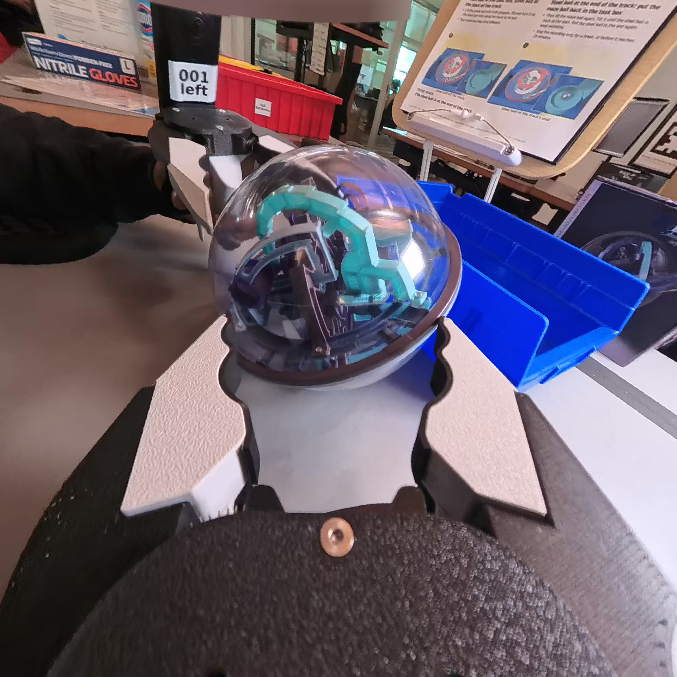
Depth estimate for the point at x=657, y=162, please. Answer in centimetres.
approximately 172.2 cm
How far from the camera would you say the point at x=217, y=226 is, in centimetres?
approximately 15.5 cm
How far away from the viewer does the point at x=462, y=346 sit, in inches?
approximately 4.2 in
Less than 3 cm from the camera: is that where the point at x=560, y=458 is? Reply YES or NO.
NO
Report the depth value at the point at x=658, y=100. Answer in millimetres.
approximately 1751 mm
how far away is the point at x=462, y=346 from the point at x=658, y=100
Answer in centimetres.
approximately 292.9 cm
